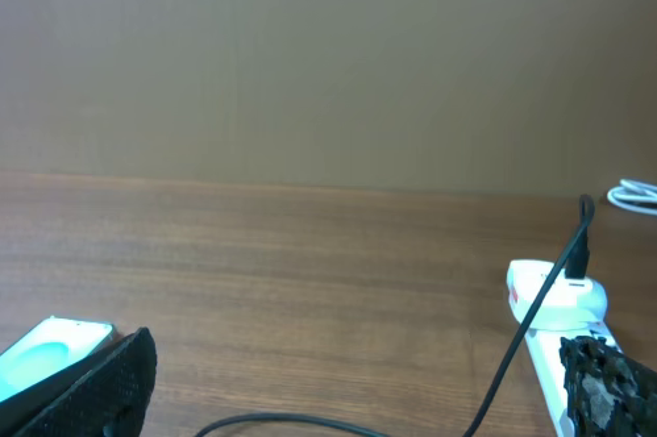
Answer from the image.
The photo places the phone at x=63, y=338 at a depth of 13.5 inches.
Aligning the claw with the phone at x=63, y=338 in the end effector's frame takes 9.6 inches left and 6.9 inches down.
